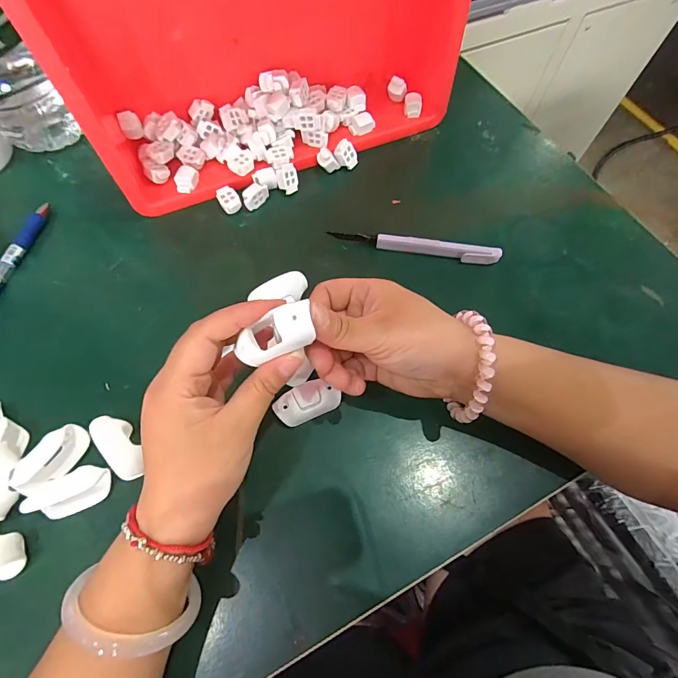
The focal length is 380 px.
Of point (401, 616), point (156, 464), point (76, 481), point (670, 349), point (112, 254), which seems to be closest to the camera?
point (156, 464)

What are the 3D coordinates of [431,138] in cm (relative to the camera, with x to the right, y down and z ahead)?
(10.3, -22.4, 42.6)

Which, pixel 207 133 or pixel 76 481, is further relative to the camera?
pixel 207 133

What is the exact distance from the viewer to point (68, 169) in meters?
0.420

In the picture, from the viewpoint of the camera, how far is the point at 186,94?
1.238 feet

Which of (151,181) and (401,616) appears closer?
(151,181)

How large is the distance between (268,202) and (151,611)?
1.109 ft

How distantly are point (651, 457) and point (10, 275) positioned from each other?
0.519 meters

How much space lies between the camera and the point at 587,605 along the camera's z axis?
14.90 inches

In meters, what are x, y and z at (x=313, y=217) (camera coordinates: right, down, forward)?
(-0.025, -0.120, 0.376)

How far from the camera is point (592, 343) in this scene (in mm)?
332

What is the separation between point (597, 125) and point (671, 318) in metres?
1.091

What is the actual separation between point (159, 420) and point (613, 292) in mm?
377

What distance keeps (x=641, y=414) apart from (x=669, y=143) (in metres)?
2.046

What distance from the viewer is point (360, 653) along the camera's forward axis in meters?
0.397

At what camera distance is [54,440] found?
274mm

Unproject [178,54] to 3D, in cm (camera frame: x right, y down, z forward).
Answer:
(-14.9, -26.4, 35.4)

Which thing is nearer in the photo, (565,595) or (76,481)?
(76,481)

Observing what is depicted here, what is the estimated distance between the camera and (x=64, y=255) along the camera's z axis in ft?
1.204

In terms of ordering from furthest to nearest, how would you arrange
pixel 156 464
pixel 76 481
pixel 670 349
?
1. pixel 670 349
2. pixel 76 481
3. pixel 156 464

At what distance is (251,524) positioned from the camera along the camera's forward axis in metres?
0.266

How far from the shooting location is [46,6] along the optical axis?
28.3cm

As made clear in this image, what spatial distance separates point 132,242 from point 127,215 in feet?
0.121
